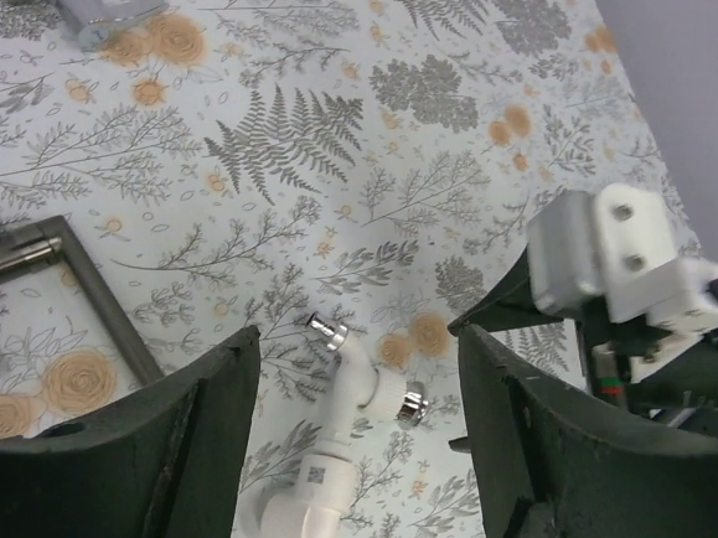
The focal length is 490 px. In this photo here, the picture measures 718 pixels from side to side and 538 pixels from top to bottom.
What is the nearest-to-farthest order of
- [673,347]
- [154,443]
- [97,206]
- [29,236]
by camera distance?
[154,443]
[673,347]
[29,236]
[97,206]

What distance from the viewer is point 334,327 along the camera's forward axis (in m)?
0.37

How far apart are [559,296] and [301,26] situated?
379 millimetres

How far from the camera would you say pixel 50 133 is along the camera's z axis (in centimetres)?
32.2

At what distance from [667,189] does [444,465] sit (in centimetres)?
53.1

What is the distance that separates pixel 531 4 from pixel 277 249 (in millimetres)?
505

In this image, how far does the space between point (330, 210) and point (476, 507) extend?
0.27 metres

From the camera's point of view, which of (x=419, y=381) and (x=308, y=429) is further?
(x=419, y=381)

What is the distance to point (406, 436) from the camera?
38.2 cm

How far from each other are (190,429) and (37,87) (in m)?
0.33

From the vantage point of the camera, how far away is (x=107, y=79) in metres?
0.35

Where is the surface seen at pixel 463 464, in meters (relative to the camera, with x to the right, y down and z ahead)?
(0.087, 0.162, 0.399)

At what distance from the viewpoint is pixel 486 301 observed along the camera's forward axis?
0.29 metres

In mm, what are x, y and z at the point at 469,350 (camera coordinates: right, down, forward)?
(29, 22, 128)

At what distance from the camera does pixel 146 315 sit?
319 millimetres

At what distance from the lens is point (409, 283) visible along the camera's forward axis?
0.42 meters

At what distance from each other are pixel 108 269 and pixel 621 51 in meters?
0.78

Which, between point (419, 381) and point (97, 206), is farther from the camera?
point (419, 381)

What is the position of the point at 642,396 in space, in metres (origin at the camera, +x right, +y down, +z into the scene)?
(0.120, 0.054, 0.202)

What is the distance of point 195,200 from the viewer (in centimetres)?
35.5

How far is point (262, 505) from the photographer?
0.32 meters

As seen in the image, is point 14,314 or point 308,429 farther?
point 308,429

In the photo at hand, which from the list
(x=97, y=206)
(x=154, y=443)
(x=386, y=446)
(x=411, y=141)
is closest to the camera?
(x=154, y=443)
